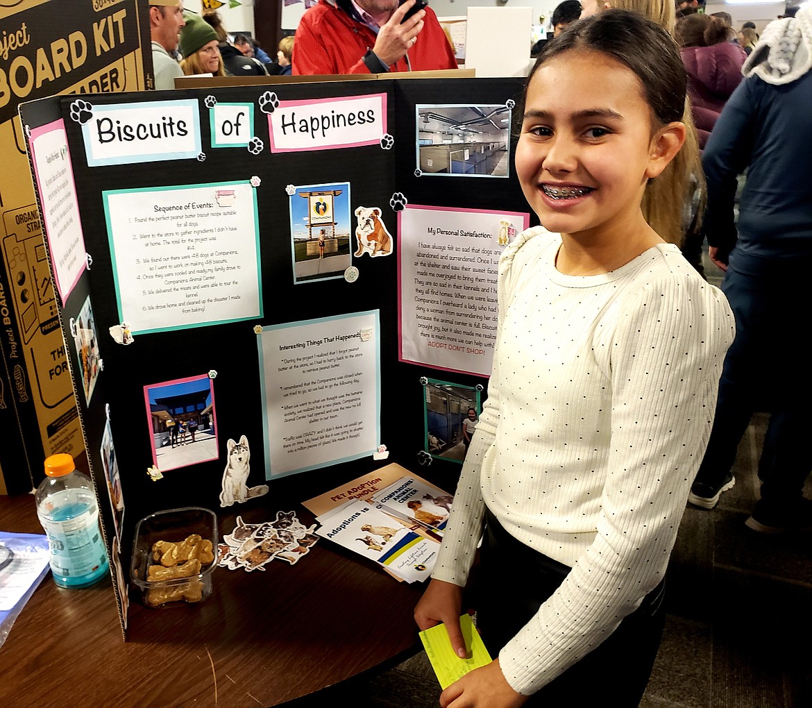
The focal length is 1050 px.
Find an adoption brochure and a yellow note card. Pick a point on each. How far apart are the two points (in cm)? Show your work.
Adoption brochure: pixel (379, 540), depth ≈ 150.5 cm
Yellow note card: pixel (447, 653), depth ≈ 133.6 cm
Difference across the image ≈ 14.5 cm
Depth difference = 150.5 − 133.6 = 16.9 cm
Straight-line distance = √(difference across the image² + depth difference²) = √(14.5² + 16.9²) = 22.3 cm
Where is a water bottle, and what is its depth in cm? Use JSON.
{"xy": [71, 524], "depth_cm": 138.8}
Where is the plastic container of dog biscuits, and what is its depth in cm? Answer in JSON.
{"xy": [175, 556], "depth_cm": 142.2}
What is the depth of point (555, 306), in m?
1.28
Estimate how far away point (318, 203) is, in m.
1.49
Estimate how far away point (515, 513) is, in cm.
135.0
